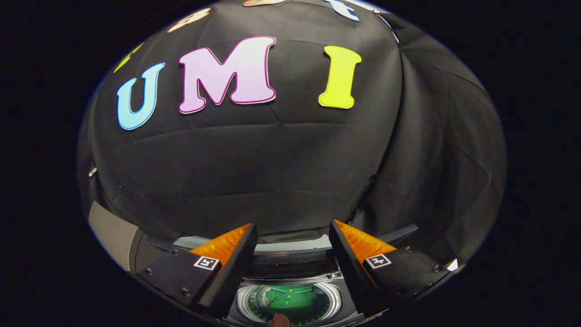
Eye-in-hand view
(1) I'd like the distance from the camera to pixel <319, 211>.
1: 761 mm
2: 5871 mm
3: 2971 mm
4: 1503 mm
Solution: 1
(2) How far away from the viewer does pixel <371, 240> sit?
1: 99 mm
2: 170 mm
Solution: 1
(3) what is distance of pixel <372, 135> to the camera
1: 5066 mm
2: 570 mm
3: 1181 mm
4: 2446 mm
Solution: 2
